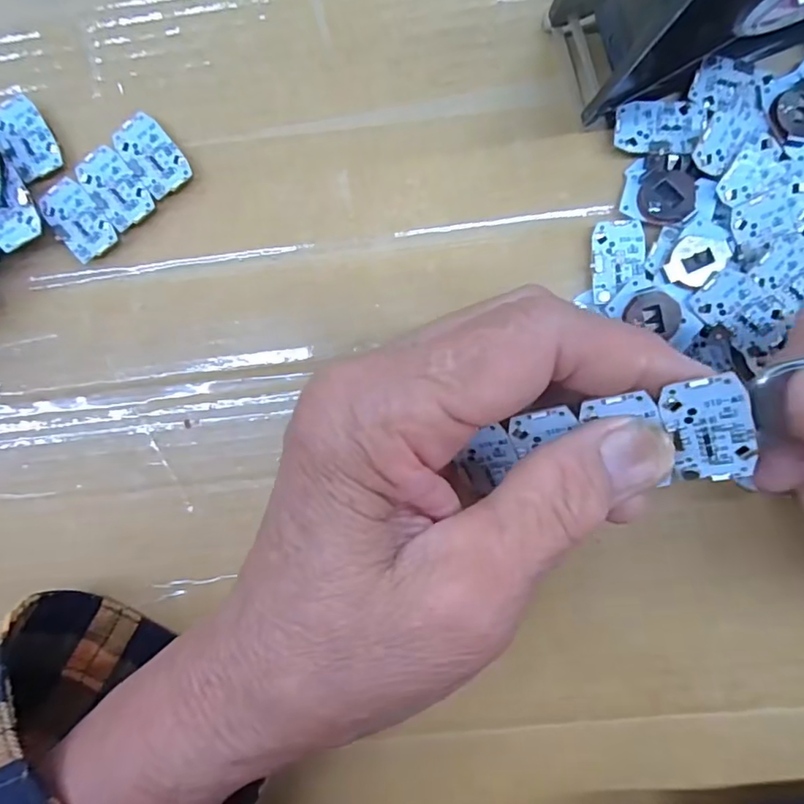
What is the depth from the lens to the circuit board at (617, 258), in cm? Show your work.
Edge pixels: (601, 221), (600, 307)
Actual size across the line of sight ≈ 3.0 cm
Size in the image = sqrt((601 - 600)^2 + (307 - 221)^2) = 86 px
Focal length ≈ 560 px
Depth = focal length * actual size / size in the image = 560 * 3.0 / 86 = 19.5 cm
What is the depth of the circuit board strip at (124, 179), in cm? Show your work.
Edge pixels: (57, 238), (172, 139)
Actual size across the line of sight ≈ 5.6 cm
Size in the image = sqrt((172 - 57)^2 + (238 - 139)^2) = 152 px
Depth = focal length * actual size / size in the image = 560 * 5.6 / 152 = 20.6 cm
